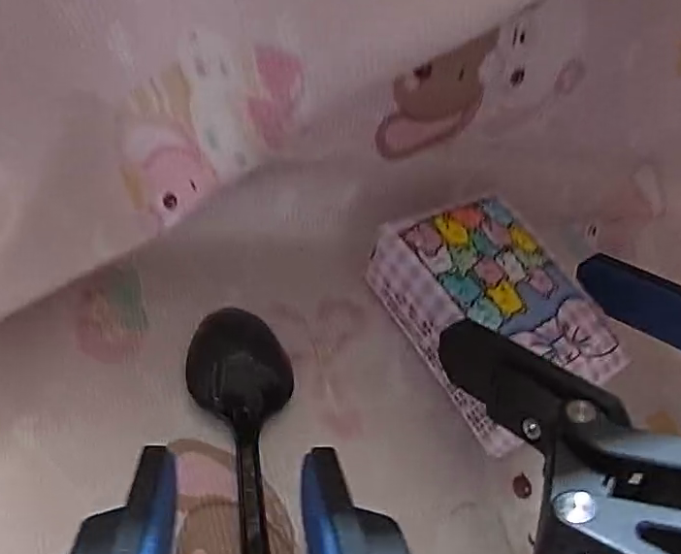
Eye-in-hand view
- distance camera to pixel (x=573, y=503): 0.096 meters
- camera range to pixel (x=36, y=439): 0.137 meters
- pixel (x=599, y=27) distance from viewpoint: 0.159 meters
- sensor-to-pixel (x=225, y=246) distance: 0.185 meters
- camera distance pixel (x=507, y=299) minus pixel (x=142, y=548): 0.086 meters
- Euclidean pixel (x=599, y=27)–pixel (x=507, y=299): 0.088 meters
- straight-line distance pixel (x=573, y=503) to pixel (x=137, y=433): 0.108 meters
